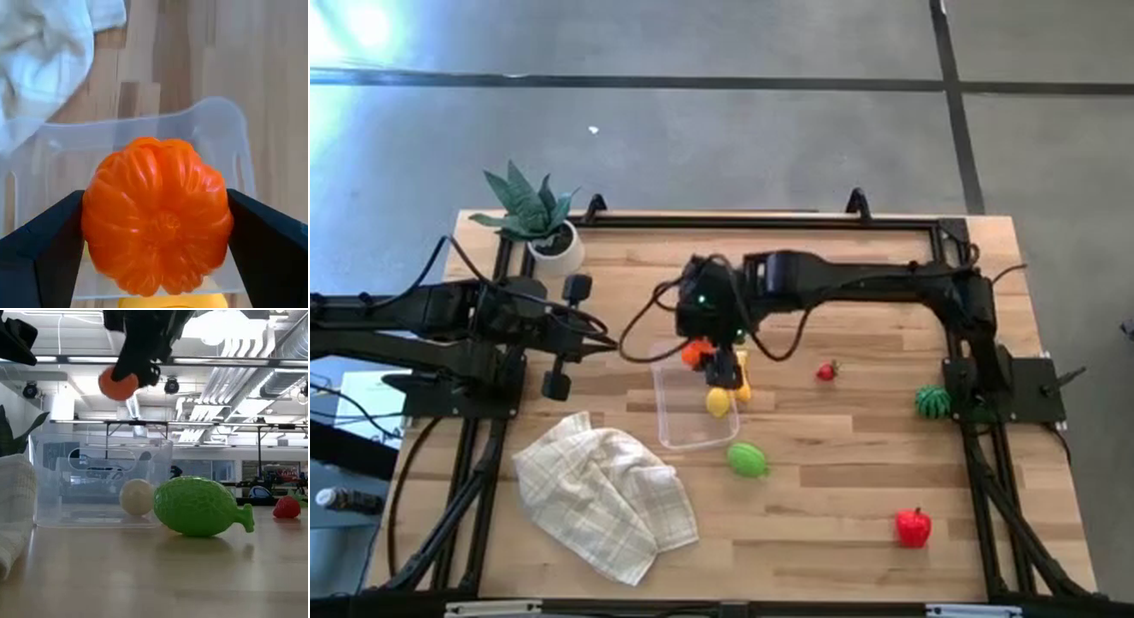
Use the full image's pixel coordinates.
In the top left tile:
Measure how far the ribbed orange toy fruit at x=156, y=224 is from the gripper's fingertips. 2.2 cm
